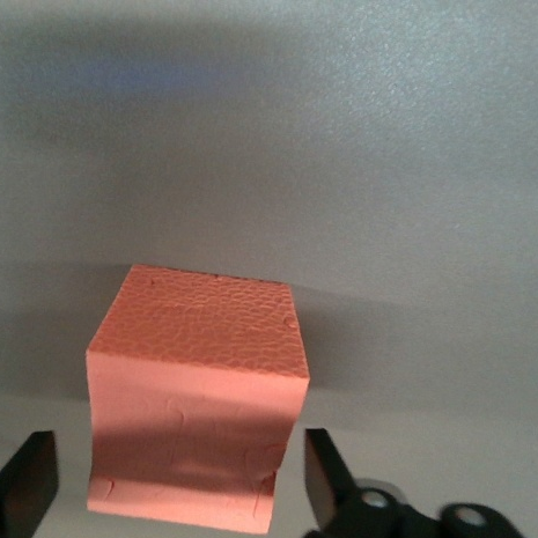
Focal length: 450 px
Q1. Work out how far the gripper fingertips are from the small matte orange foam block at (193, 399).
A1. Distance is 4.7 cm.

